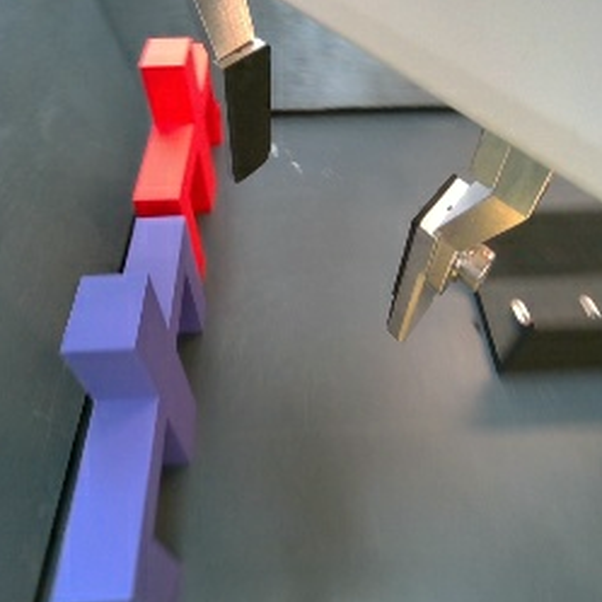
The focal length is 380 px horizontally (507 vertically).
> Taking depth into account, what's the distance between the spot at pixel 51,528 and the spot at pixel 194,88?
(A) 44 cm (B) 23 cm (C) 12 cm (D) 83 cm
(B) 23 cm
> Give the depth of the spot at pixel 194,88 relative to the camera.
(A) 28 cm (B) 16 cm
(A) 28 cm
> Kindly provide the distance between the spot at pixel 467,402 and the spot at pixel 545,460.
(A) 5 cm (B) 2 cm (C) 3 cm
(A) 5 cm
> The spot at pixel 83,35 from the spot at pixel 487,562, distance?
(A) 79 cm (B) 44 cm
(B) 44 cm
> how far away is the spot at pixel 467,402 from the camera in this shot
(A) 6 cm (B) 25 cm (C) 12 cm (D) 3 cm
(B) 25 cm
